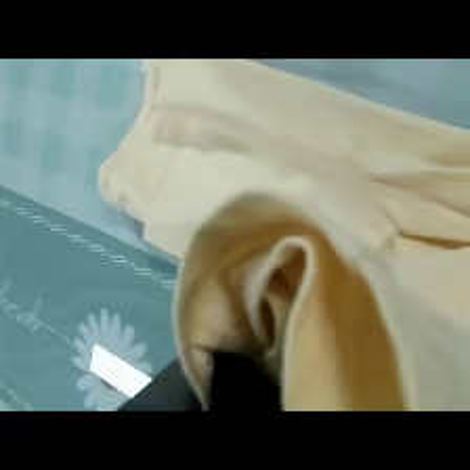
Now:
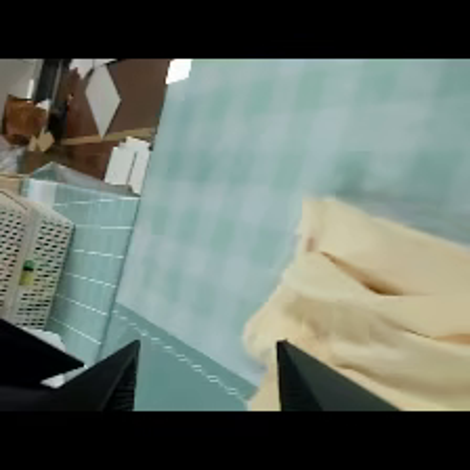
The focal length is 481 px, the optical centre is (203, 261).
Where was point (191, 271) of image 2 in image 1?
[54, 135]
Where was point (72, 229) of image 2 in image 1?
out of view
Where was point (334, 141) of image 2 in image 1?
out of view
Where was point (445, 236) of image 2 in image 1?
[309, 78]
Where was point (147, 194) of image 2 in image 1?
out of view
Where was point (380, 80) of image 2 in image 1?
out of view
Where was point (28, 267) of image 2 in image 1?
out of view
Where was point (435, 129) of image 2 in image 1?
out of view
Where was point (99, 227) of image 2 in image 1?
out of view
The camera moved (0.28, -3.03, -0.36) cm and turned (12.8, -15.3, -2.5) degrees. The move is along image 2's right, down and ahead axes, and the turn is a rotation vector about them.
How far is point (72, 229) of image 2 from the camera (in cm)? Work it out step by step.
Same point in image 1: out of view, so can't triangulate
Depth ≈ 93.5 cm
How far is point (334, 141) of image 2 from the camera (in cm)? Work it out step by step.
Same point in image 1: out of view, so can't triangulate
Depth ≈ 41.3 cm
